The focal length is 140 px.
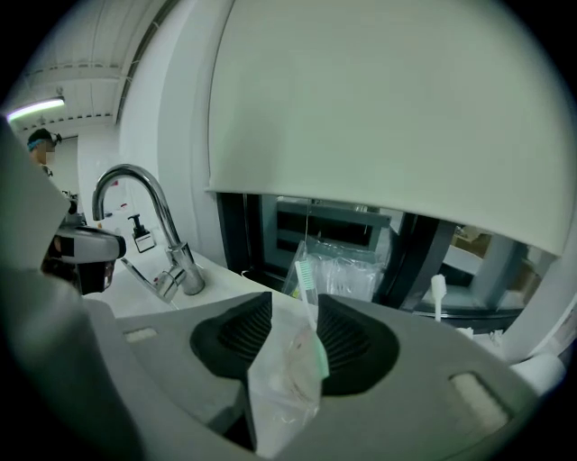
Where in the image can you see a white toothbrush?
(439, 294)

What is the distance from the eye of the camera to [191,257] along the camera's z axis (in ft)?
0.744

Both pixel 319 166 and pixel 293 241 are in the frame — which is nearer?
pixel 319 166

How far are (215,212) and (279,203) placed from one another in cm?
54.9

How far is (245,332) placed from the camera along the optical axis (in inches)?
2.66

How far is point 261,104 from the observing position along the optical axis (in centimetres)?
29.3

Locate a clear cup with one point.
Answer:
[281, 383]

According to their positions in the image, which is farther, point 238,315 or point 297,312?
point 297,312

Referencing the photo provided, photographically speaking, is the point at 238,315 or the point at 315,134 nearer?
the point at 238,315

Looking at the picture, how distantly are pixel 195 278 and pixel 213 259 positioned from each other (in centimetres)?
38.6

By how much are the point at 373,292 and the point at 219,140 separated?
0.771 m

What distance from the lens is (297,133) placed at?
0.285m

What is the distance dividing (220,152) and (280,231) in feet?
2.571

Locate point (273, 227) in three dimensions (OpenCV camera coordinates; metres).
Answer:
(-0.130, -0.009, 1.030)

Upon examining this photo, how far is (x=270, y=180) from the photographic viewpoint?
356 mm

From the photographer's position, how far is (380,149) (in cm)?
22.6

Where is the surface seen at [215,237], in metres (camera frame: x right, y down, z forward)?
(-0.340, 0.040, 0.566)

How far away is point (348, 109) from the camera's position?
22.2 cm

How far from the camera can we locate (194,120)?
354mm

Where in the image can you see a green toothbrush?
(310, 296)
